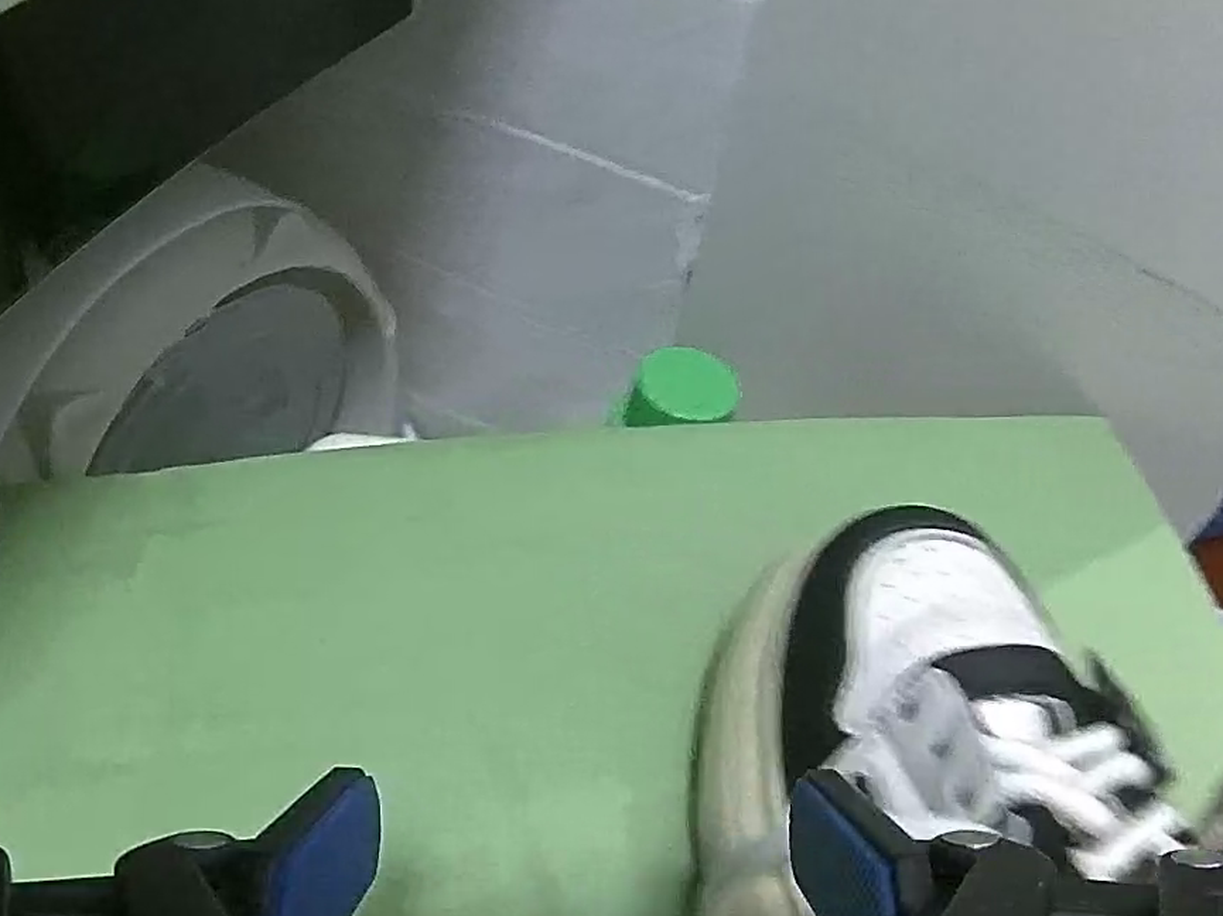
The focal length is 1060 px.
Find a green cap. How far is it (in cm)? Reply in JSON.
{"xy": [679, 380], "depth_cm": 46.4}
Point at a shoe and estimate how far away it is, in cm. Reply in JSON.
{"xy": [899, 660], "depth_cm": 24.2}
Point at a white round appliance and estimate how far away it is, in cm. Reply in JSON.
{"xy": [217, 323], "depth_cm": 40.6}
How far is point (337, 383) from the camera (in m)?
0.536
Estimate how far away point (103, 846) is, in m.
0.258
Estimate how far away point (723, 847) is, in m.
0.255
